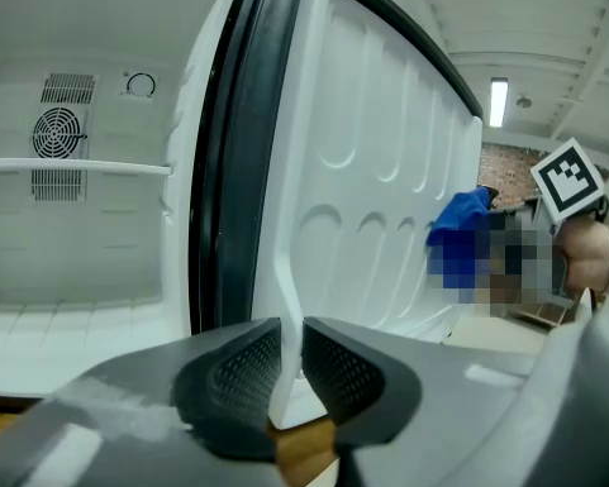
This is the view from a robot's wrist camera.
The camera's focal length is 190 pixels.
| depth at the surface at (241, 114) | 87 mm |
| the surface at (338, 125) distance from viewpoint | 128 mm |
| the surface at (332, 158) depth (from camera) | 135 mm |
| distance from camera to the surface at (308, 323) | 107 mm |
